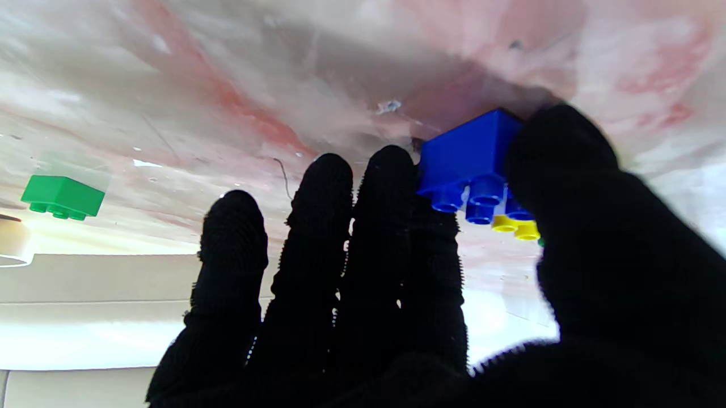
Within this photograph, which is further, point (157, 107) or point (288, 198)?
point (288, 198)

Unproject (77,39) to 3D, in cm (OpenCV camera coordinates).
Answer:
(-7.6, -4.6, 8.5)

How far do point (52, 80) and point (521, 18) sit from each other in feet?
0.472

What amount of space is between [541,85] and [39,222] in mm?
544

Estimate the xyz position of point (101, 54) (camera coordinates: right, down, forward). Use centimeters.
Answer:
(-7.4, -4.3, 9.0)

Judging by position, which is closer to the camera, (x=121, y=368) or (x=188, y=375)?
(x=188, y=375)

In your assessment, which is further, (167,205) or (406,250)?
(167,205)

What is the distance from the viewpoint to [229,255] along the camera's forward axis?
0.101m

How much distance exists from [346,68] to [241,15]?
0.092 feet

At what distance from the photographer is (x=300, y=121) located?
0.362 ft

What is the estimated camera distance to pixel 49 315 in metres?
0.353

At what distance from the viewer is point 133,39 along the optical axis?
83 mm

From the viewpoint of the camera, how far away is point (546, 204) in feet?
0.222

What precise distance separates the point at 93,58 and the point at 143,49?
20 mm

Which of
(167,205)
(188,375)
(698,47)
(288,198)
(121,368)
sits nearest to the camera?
(698,47)

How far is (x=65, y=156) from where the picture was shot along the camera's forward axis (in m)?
0.171

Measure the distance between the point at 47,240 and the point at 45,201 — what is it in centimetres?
27.1

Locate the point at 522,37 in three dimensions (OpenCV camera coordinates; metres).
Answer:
(0.038, -0.037, 0.069)

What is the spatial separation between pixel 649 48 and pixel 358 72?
6.7 centimetres

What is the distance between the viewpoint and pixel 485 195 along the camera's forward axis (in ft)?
0.308

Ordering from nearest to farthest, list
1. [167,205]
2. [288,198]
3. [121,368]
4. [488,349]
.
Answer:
[288,198] < [167,205] < [121,368] < [488,349]

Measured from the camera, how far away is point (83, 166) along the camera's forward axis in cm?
18.3

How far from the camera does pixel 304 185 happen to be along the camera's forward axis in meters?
0.104
